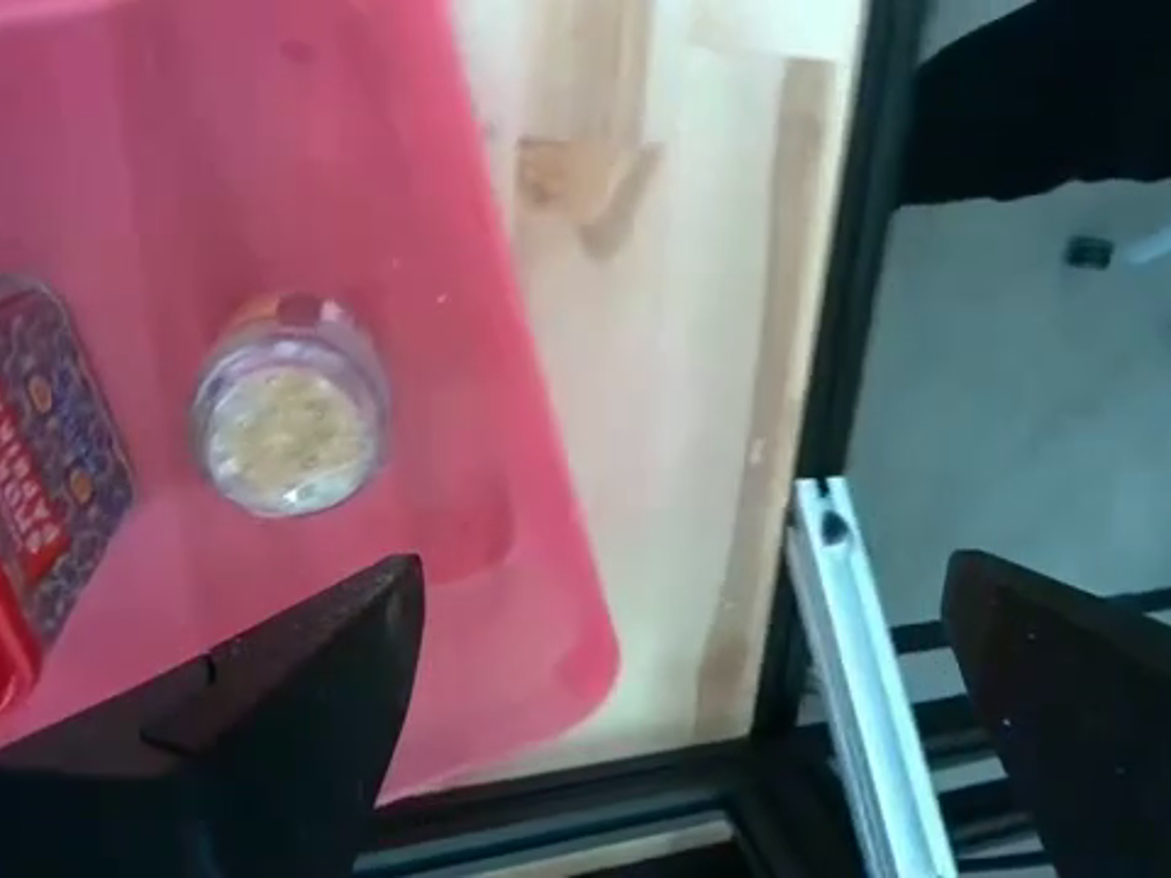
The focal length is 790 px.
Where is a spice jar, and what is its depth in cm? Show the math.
Pixel: (291, 413)
Edges: (193, 404), (386, 404)
Size in pixels = 386 - 193 = 193 px
Actual size ≈ 3.6 cm
Depth = focal length * actual size / size in pixels = 790 * 3.6 / 193 = 14.7 cm
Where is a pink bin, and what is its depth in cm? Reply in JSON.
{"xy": [186, 157], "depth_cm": 18.0}
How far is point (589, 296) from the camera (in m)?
0.222
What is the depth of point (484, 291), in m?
0.212
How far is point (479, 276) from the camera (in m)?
0.210
